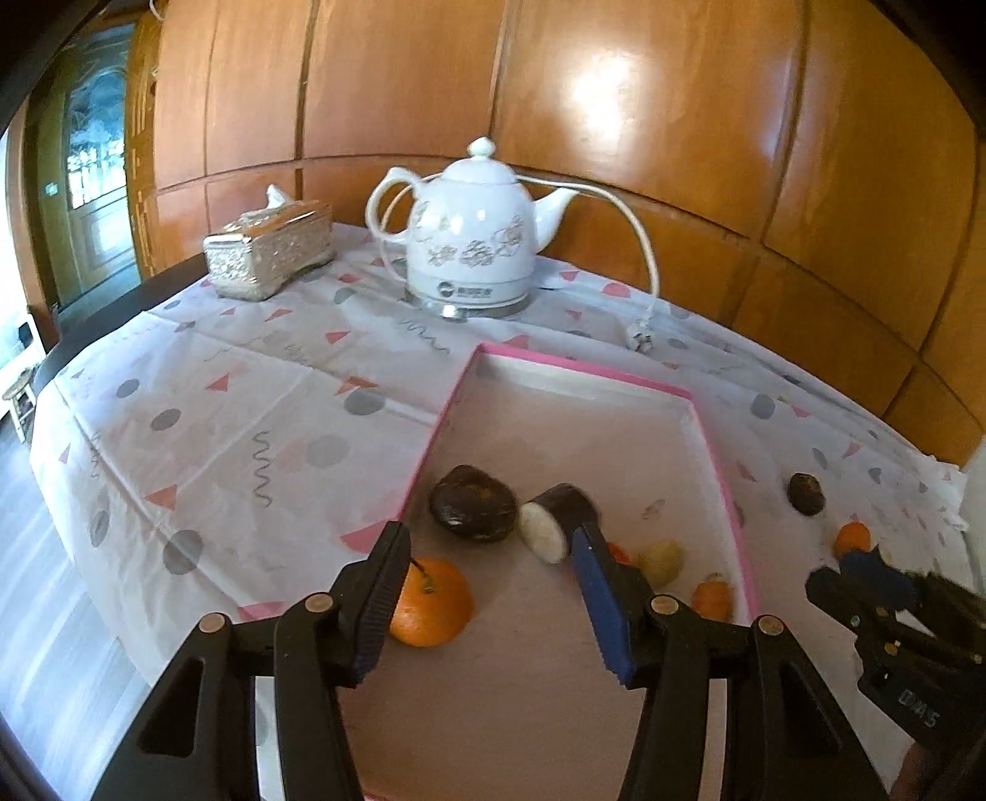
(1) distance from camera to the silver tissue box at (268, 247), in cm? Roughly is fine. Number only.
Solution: 38
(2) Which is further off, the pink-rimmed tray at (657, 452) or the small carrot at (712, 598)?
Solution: pink-rimmed tray
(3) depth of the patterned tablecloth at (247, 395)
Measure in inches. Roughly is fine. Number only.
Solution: 11
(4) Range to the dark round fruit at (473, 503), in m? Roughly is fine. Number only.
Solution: 0.18
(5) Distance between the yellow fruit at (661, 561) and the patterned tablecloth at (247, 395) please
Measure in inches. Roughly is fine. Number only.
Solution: 13
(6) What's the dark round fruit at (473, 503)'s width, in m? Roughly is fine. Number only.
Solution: 0.05
